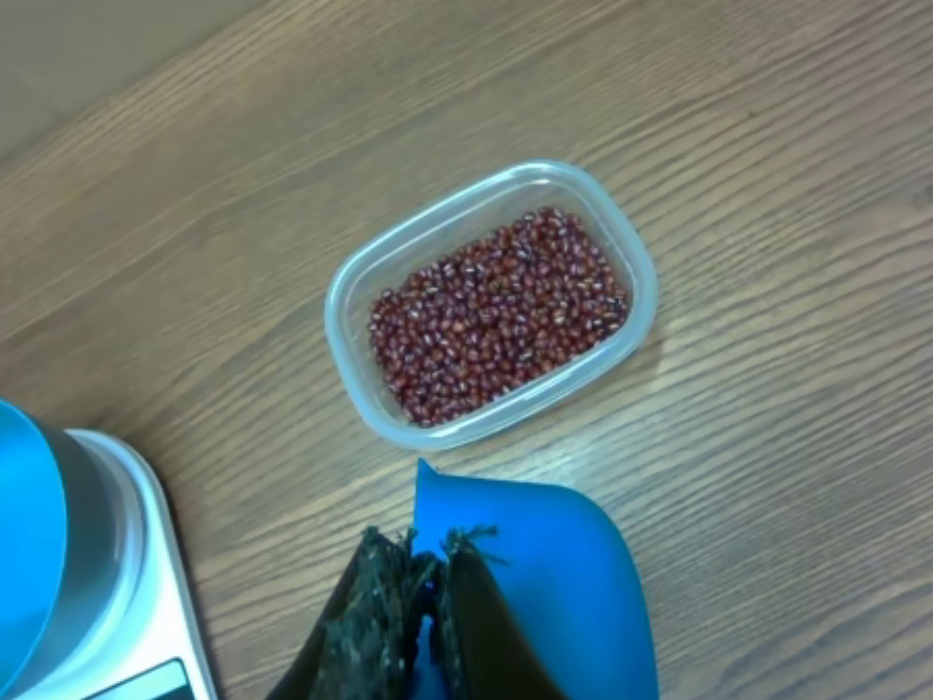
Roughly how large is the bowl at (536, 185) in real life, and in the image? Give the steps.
Physical span: about 16.2 cm
Edge pixels: (342, 379), (636, 232)
Span in pixels = sqrt((636 - 342)^2 + (379 - 232)^2) = 329 px
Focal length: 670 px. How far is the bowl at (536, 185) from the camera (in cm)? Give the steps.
Depth = focal length * physical span / span in pixels = 670 * 16.2 / 329 = 33.0 cm
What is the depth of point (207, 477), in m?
0.42
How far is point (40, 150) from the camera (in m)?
0.54
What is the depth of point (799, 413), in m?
0.35
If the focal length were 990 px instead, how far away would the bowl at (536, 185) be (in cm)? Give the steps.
Depth = focal length * physical span / span in pixels = 990 * 16.2 / 329 = 48.7 cm
